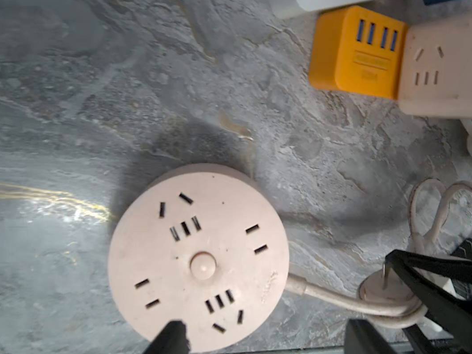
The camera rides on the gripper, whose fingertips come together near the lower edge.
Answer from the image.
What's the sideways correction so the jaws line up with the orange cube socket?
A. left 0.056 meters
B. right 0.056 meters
B.
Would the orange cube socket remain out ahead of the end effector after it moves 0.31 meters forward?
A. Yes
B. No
B.
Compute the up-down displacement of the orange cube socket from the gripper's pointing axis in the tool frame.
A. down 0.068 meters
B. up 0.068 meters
B.
